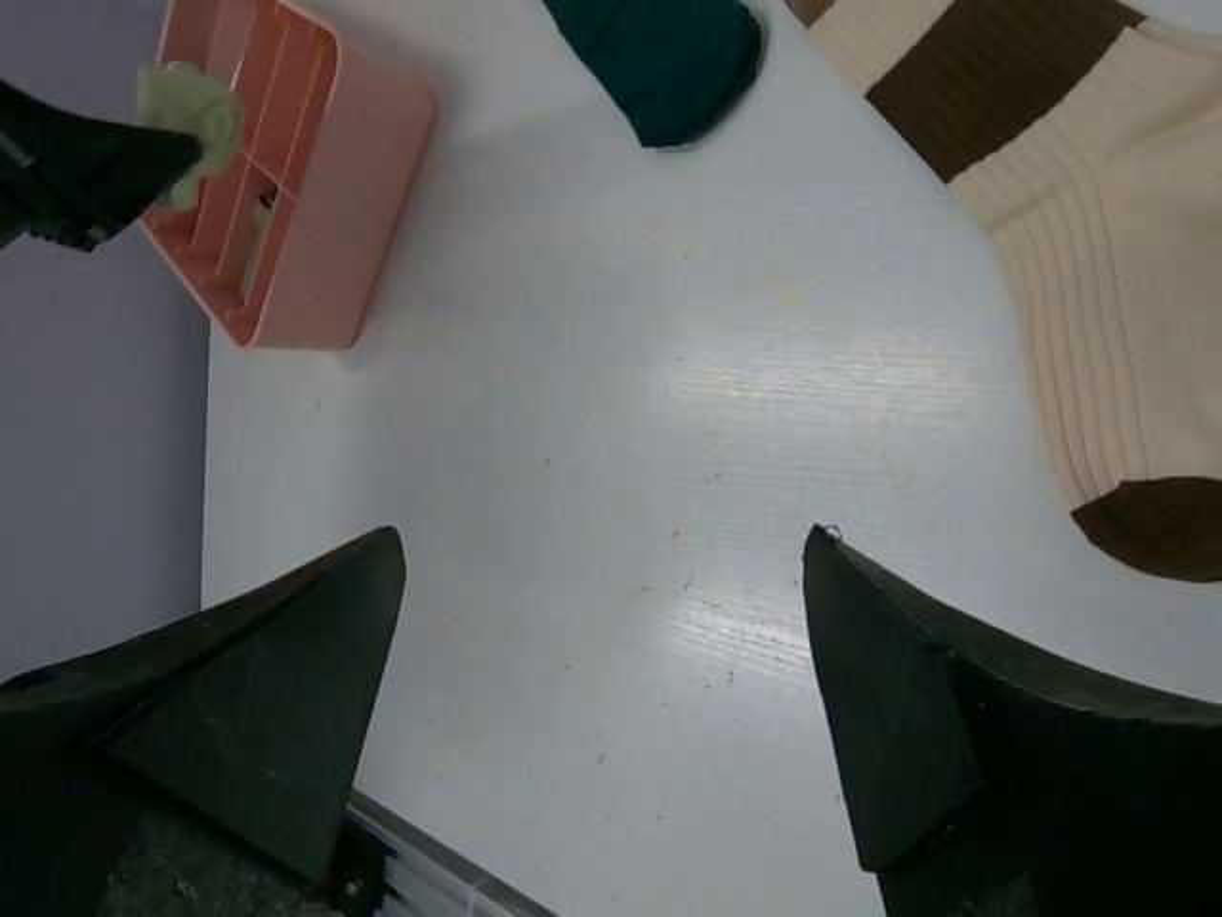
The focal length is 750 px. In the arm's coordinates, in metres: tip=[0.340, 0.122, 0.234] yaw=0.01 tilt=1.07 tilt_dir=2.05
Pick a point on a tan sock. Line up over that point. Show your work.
Tan sock: at (1066, 115)
Going straight down, the gripper lands at: (950, 510)
Gap right in the image ≈ 0.048 m
Gap up in the image ≈ 0.155 m
Image right, in the arm's axes = (cos(yaw), sin(yaw)) = (cos(0.01), sin(0.01)) = (1.000, 0.010)
Image up, in the arm's axes = (-sin(yaw), cos(yaw)) = (-0.010, 1.000)
Move = gap right × image right + gap up × image up = 0.048 × (1.000, 0.010) + 0.155 × (-0.010, 1.000) = (0.046, 0.155) m
New position = tip + move = (0.340, 0.122) + (0.046, 0.155) = (0.386, 0.277) m
Distance to move = √(0.046² + 0.155²) = 0.162 m
Lined up already (within 0.02 m)? 0.162 ≥ 0.02, so no
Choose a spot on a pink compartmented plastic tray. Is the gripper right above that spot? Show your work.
Pink compartmented plastic tray: at (337, 115)
Going straight down, the gripper lands at: (950, 510)
Gap right in the image ≈ -0.351 m
Gap up in the image ≈ 0.248 m
Image right, in the arm's axes = (cos(yaw), sin(yaw)) = (cos(0.01), sin(0.01)) = (1.000, 0.010)
Image up, in the arm's axes = (-sin(yaw), cos(yaw)) = (-0.010, 1.000)
Move = gap right × image right + gap up × image up = -0.351 × (1.000, 0.010) + 0.248 × (-0.010, 1.000) = (-0.353, 0.244) m
New position = tip + move = (0.340, 0.122) + (-0.353, 0.244) = (-0.013, 0.366) m
Distance to move = √((-0.353)² + 0.244²) = 0.429 m
Lined up (within 0.02 m)? 0.429 ≥ 0.02, so no
